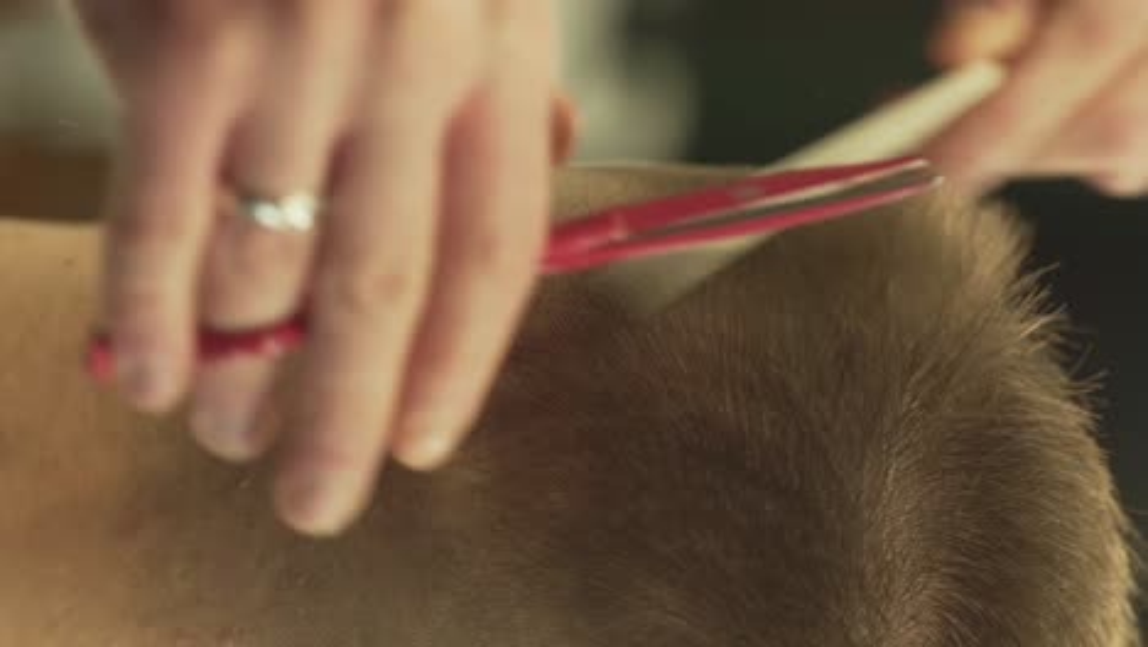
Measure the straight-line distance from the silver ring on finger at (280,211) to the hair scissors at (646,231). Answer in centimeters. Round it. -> ~8 centimeters
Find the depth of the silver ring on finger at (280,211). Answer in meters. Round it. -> ~0.34 meters
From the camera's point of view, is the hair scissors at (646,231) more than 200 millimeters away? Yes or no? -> yes
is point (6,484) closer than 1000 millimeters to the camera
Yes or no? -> yes
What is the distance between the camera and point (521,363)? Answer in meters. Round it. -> ~0.44 meters
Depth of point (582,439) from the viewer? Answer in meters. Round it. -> ~0.44 meters
